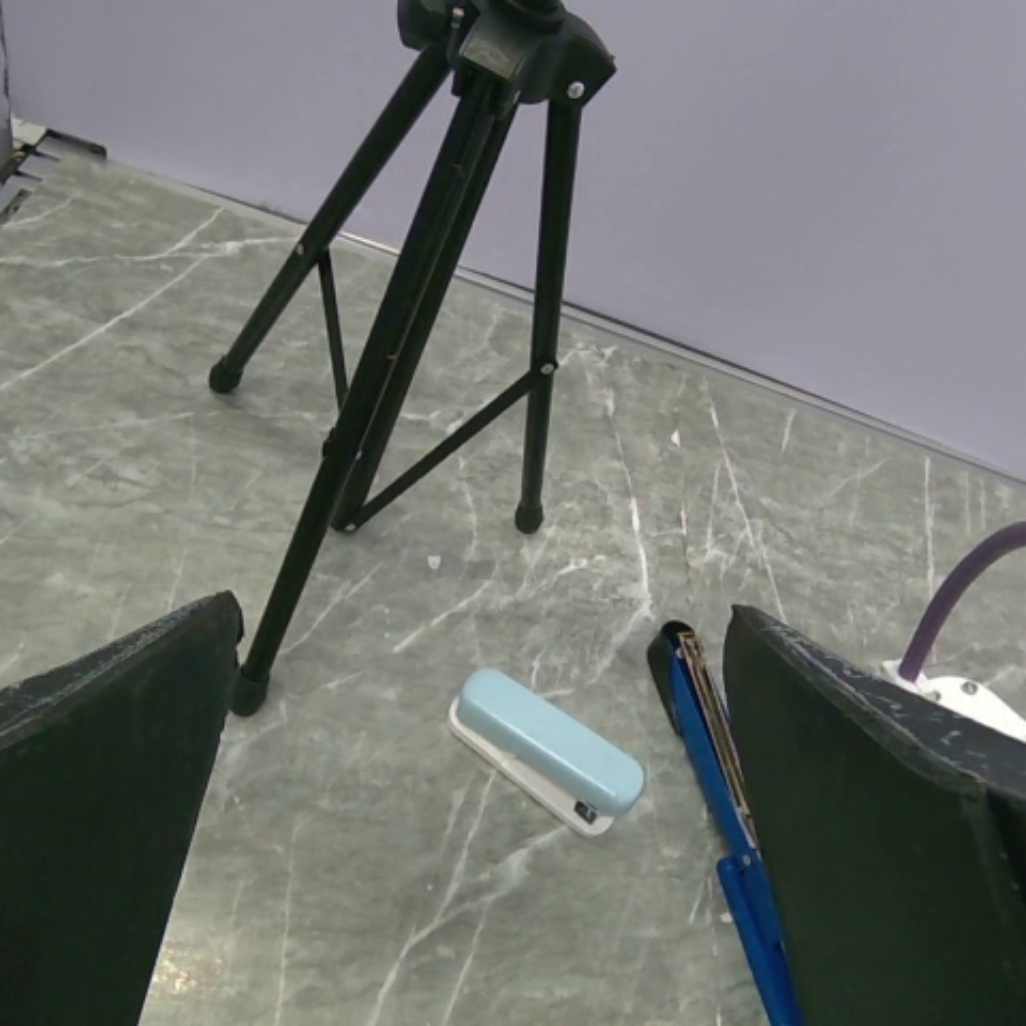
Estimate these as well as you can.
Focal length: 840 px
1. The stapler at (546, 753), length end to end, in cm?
about 10.1 cm
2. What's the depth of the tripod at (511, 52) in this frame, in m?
about 0.264 m
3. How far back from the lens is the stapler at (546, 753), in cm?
about 42.0 cm
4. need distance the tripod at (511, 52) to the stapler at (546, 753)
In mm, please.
about 309 mm
